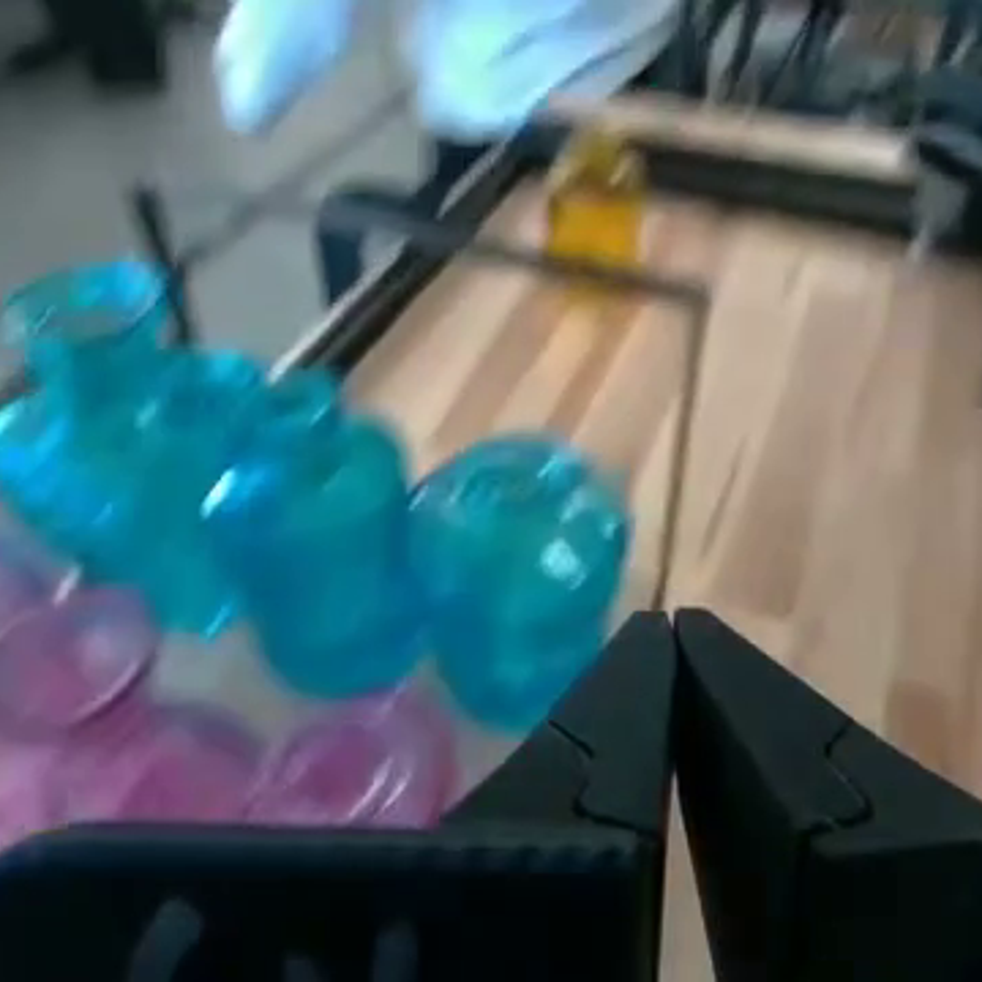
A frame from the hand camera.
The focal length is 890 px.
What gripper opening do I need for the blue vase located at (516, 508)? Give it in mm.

About 58 millimetres.

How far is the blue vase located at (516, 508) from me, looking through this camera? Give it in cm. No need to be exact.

Looks like 25 centimetres.

